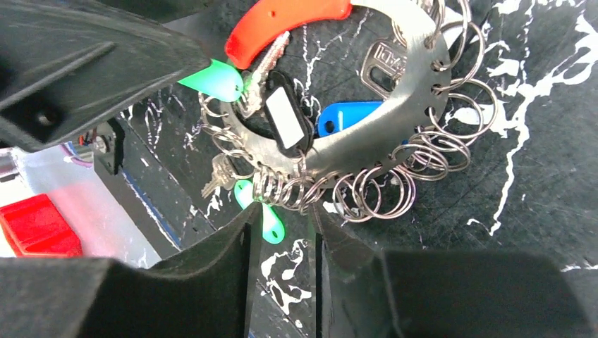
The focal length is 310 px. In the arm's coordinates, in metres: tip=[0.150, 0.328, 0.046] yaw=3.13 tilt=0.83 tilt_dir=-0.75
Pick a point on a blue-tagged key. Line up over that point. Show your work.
Blue-tagged key: pixel (343, 114)
Spot straight below the gripper: (307, 195)
Error right in the image ≈ 0.018 m
Error up in the image ≈ 0.045 m
Image right, in the arm's axes = (cos(yaw), sin(yaw)) = (cos(3.13), sin(3.13)) = (-1.000, 0.012)
Image up, in the arm's axes = (-sin(yaw), cos(yaw)) = (-0.012, -1.000)
Move = error right * image right + error up * image up = 0.018 * (-1.000, 0.012) + 0.045 * (-0.012, -1.000) = (-0.019, -0.045) m
Target = tip + move = (0.150, 0.328) + (-0.019, -0.045) = (0.131, 0.283) m
Distance to move = sqrt((-0.019)^2 + (-0.045)^2) = 0.049 m
Already lined up (within 0.02 m)? 0.049 >= 0.02, so no
